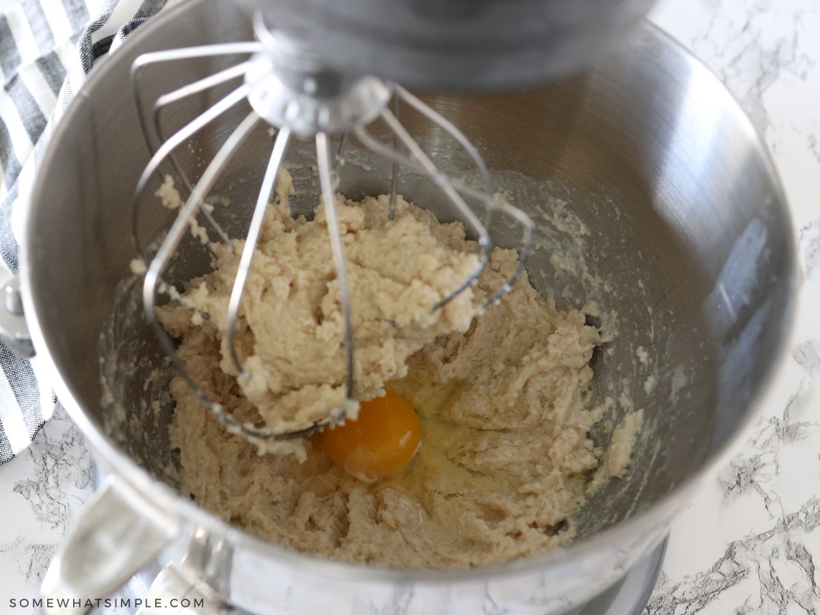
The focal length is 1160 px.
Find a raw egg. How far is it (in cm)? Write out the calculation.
Position in the image: (376, 439)
Endpoints: (333, 460), (417, 417)
Apparent span = sqrt((417 - 333)^2 + (460 - 417)^2) = 94 px
True span: about 3.5 cm
Depth = focal length * true span / apparent span = 1160 * 3.5 / 94 = 43.2 cm
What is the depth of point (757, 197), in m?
0.374
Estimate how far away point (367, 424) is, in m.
0.425
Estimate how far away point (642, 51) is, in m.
0.392
